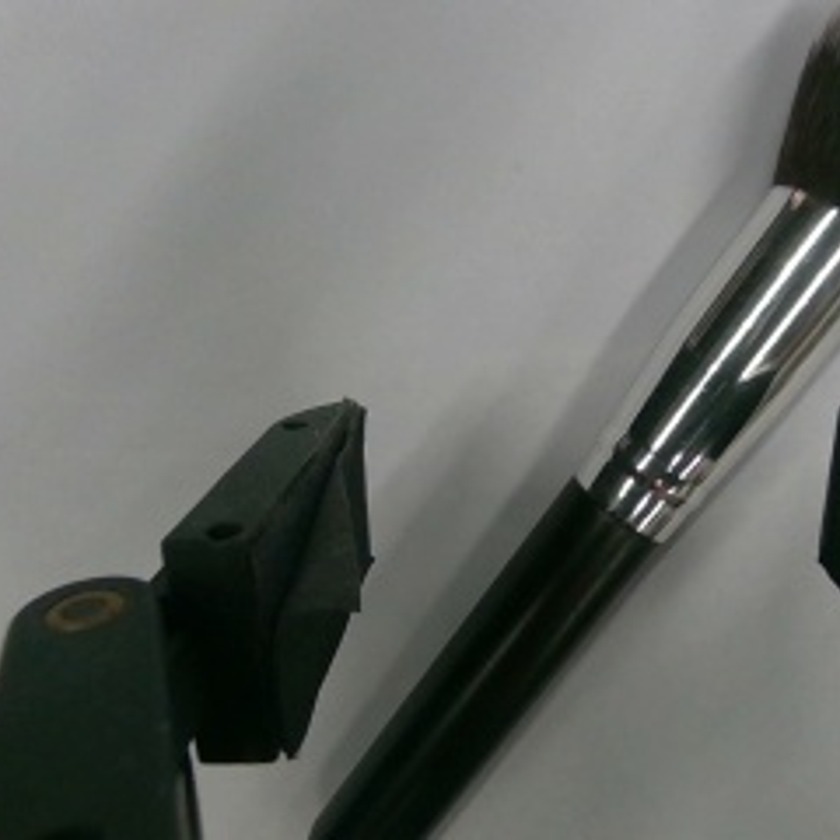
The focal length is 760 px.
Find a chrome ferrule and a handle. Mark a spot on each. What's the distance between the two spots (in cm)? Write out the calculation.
Chrome ferrule: pixel (796, 278), depth ~ 10.2 cm
Handle: pixel (579, 558), depth ~ 10.9 cm
Gap in the image plane ~ 4.8 cm
Depth gap = 10.9 - 10.2 = 0.7 cm
Total distance = sqrt(gap in the image plane**2 + depth gap**2) = sqrt(4.8**2 + 0.7**2) = 4.9 cm
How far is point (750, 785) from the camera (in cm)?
13.2
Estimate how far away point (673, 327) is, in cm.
11.2
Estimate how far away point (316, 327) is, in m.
0.120
